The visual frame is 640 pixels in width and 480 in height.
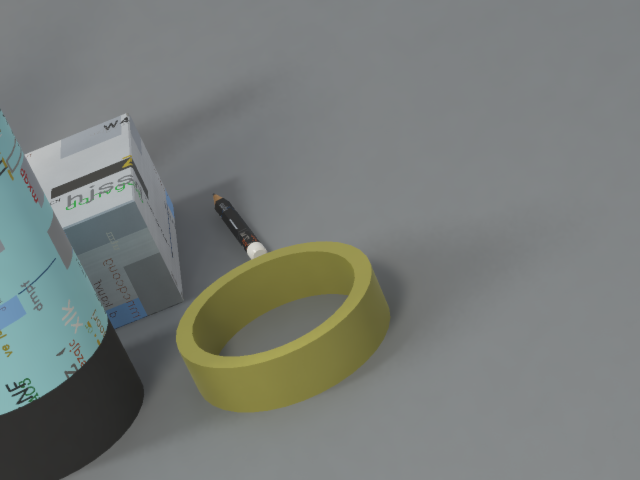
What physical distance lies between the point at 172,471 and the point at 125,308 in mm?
137

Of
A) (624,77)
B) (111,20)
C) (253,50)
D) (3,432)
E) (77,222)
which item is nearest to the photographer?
(3,432)

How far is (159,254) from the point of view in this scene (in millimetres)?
805

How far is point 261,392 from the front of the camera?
707mm

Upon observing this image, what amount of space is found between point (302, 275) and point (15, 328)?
0.468 feet

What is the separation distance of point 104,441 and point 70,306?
62 millimetres

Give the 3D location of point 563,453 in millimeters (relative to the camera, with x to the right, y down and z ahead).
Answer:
(89, 78, 616)

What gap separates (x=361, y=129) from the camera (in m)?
0.91

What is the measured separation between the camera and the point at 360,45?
1009 mm

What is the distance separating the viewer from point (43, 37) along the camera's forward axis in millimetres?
1241

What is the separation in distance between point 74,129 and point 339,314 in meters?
0.40

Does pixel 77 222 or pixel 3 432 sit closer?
pixel 3 432

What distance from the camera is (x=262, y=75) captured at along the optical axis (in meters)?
1.02

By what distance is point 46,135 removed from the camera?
1073 millimetres

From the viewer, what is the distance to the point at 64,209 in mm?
811

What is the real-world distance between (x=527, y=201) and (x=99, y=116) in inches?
14.78

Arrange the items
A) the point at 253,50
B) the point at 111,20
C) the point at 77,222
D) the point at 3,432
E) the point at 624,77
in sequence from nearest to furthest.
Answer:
1. the point at 3,432
2. the point at 77,222
3. the point at 624,77
4. the point at 253,50
5. the point at 111,20

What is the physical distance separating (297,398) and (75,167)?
8.23 inches

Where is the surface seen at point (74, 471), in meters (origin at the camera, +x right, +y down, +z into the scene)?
(-0.105, 0.099, 0.726)

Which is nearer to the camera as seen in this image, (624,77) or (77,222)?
(77,222)

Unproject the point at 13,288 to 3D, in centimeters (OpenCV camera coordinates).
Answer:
(-12.5, 2.0, 69.0)

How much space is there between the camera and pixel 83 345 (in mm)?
718
